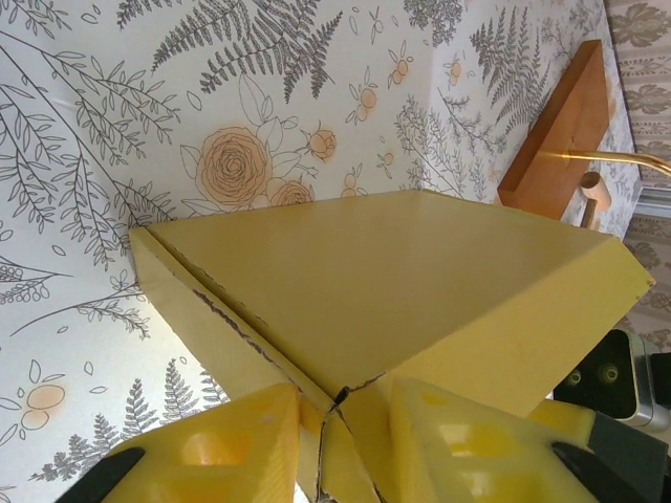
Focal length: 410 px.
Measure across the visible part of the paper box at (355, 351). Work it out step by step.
Physical size ~ 15.9 cm
Opposite edges: (210, 371), (620, 317)
Size in pixels = sqrt((620 - 210)**2 + (371 - 317)**2) = 414 px
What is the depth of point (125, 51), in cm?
16.0
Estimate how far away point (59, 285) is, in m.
0.16
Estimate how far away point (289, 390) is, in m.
0.09
